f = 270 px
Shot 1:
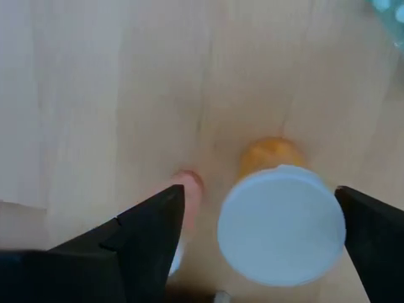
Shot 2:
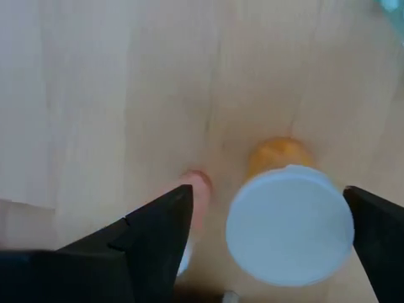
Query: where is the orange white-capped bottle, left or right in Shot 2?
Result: Right
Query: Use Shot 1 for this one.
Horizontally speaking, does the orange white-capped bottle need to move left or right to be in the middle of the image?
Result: Left
